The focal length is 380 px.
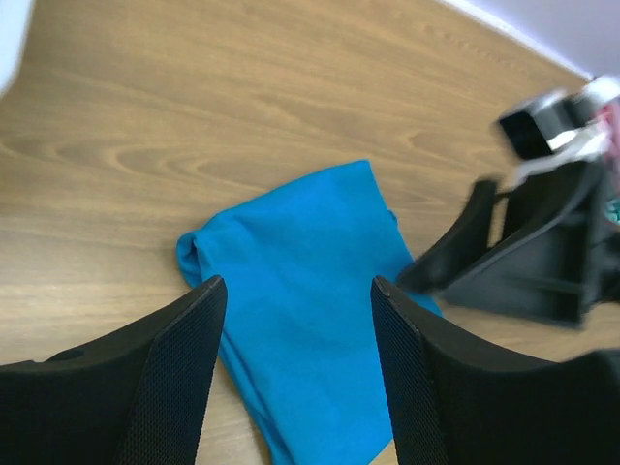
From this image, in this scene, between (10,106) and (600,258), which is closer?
(600,258)

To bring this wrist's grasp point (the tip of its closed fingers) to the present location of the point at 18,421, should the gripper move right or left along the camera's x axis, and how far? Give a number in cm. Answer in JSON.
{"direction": "left", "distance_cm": 3.2}

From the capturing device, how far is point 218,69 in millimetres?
325

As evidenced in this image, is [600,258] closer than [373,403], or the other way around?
[600,258]

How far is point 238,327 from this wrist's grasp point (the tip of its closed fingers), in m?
0.130

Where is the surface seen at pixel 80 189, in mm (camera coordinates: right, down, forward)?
(-156, -32, 252)

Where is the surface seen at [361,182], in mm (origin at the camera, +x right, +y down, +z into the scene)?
(46, -51, 357)

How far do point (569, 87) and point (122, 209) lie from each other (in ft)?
2.542

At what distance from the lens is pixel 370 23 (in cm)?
44.0

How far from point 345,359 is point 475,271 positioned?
0.141m

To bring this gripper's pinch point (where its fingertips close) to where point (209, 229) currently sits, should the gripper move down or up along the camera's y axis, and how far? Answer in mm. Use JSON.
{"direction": "up", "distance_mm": 24}

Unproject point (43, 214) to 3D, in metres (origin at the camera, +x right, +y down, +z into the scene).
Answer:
(-0.171, -0.014, 0.239)

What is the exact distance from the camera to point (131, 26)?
295 millimetres

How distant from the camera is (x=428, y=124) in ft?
1.484

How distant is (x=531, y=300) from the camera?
0.207 meters

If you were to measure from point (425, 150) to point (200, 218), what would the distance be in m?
0.277

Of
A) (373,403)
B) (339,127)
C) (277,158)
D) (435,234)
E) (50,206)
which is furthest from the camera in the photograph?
(435,234)

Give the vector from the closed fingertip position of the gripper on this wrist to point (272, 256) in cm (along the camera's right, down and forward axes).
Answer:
(-2.4, -0.4, 14.2)

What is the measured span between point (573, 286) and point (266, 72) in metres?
0.296

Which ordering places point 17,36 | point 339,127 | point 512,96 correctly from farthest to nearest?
point 512,96 → point 339,127 → point 17,36

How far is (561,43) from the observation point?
676mm

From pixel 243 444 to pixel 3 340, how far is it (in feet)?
0.540

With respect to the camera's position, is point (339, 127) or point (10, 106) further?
point (339, 127)

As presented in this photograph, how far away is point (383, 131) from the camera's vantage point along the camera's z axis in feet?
1.344

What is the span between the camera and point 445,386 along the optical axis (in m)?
0.065

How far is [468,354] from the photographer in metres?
0.073
